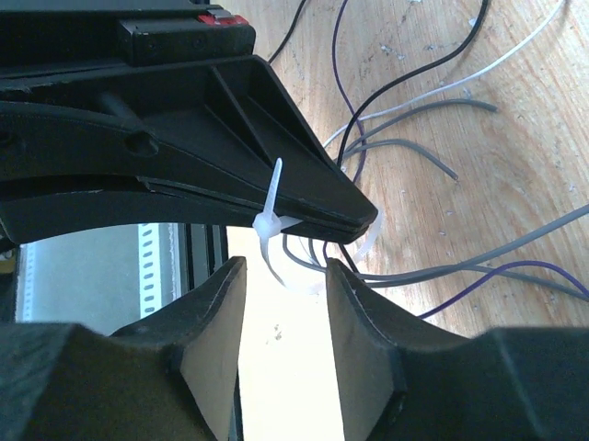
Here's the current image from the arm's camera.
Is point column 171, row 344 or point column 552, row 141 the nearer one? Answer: point column 171, row 344
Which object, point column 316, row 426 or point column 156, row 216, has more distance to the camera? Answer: point column 316, row 426
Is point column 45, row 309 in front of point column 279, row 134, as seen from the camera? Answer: nope
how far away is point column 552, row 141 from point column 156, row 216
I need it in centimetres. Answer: 17.5 cm
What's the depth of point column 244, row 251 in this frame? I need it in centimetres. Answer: 28.4 cm
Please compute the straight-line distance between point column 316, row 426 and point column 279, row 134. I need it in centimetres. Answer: 18.2 cm
